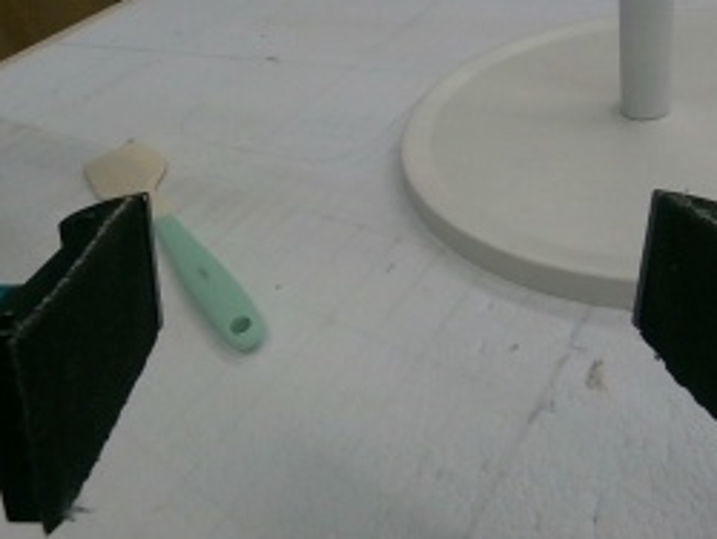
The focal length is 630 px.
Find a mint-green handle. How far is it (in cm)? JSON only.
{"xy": [219, 296], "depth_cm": 23.7}
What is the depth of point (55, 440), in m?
0.067
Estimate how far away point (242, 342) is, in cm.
21.7
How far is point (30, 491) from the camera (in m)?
0.063
